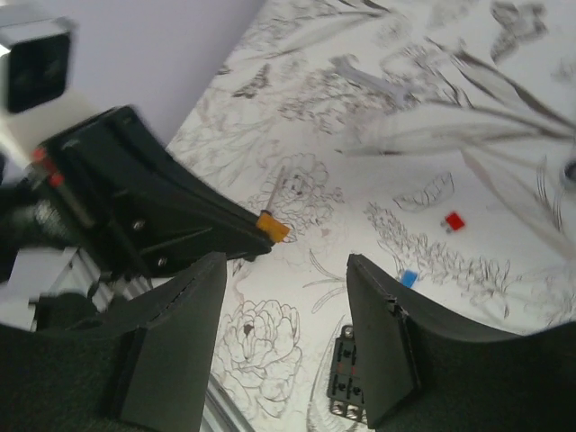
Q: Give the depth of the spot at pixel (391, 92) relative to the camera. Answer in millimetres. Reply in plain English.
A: The z-distance from the camera to the spot at pixel (391, 92) is 471 mm.
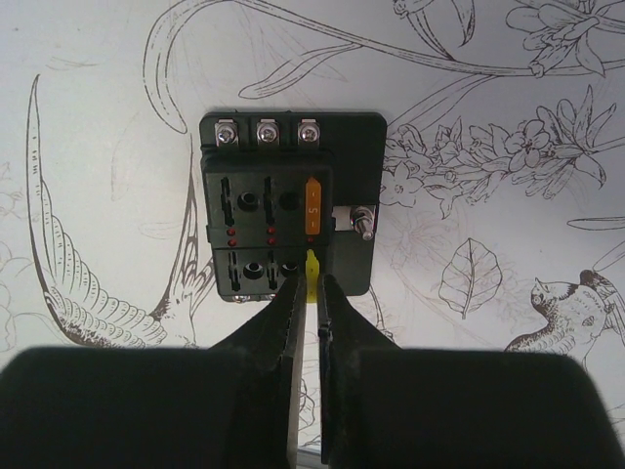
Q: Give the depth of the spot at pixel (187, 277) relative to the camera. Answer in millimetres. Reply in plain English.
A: The z-distance from the camera to the spot at pixel (187, 277) is 177 mm.
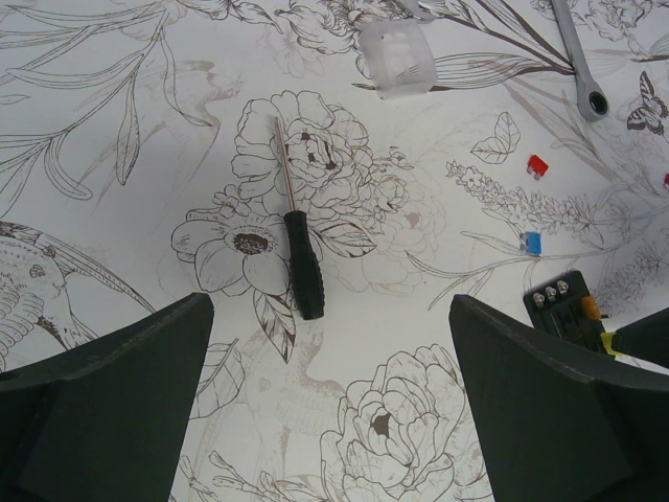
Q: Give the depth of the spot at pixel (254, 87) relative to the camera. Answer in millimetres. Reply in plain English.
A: The z-distance from the camera to the spot at pixel (254, 87) is 302 mm.
